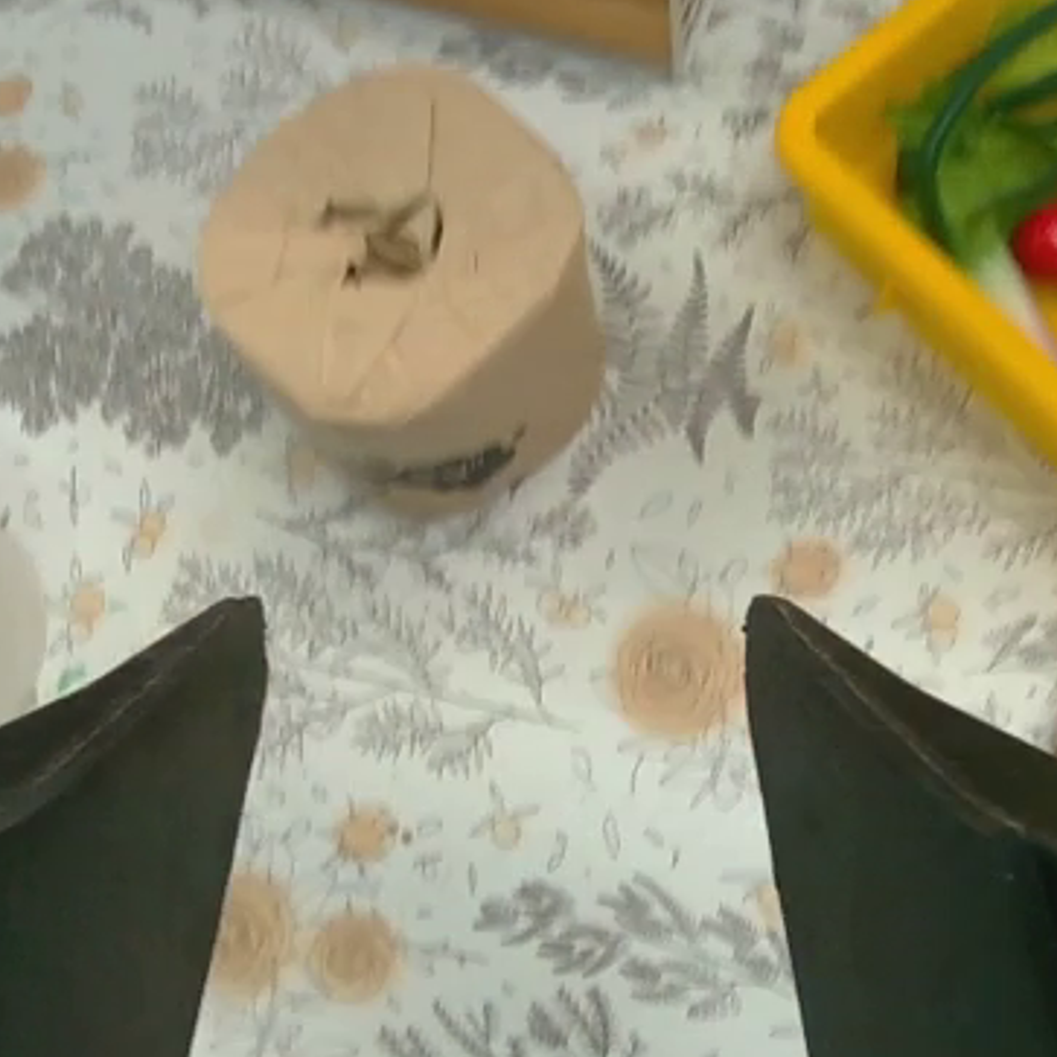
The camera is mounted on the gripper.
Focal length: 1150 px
<question>so where's the tan-wrapped roll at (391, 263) relative to the camera? x, y, z please, in mm, axes x forward, y left, z up.</question>
<answer>[314, 33, 59]</answer>
